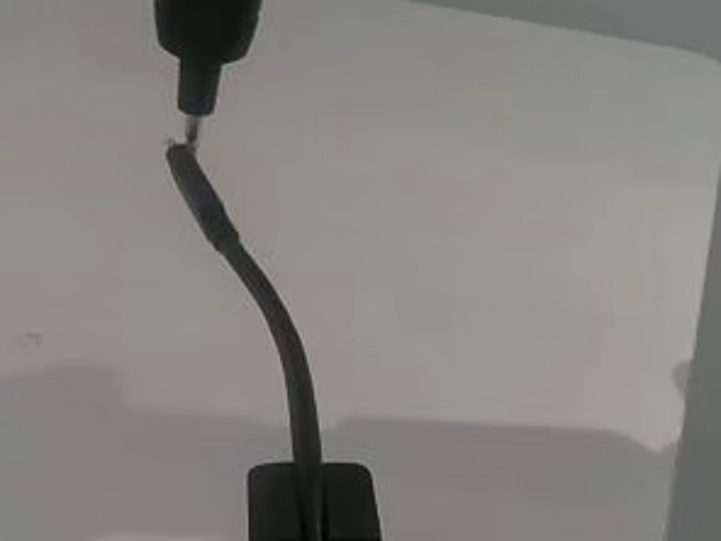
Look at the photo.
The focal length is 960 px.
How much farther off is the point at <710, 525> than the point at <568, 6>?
20.3 centimeters
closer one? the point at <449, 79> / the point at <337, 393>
the point at <337, 393>
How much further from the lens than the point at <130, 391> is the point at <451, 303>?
6.5 centimeters
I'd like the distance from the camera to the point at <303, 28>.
67.9 centimeters
